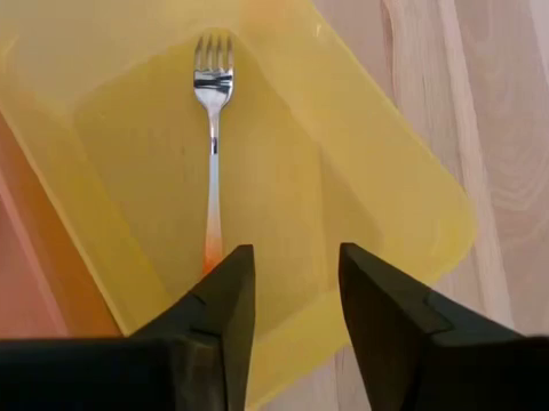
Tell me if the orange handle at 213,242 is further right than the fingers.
no
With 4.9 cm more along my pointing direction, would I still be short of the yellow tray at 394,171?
yes
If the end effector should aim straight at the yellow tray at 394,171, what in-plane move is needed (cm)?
right 6.6 cm; up 0.2 cm
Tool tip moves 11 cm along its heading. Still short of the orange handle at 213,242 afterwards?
no
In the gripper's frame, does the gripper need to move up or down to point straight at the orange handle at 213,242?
down
